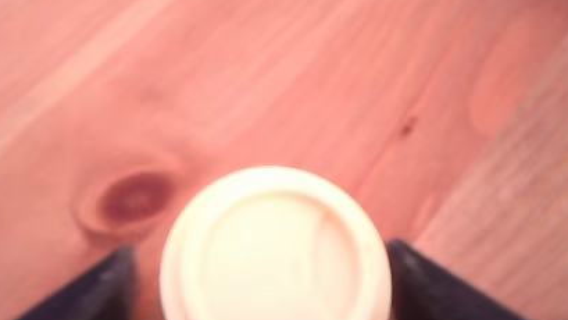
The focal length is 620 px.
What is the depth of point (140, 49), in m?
0.162
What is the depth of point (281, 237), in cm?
10.2
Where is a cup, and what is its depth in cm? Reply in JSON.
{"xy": [274, 278], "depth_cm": 9.9}
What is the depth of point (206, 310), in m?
0.095
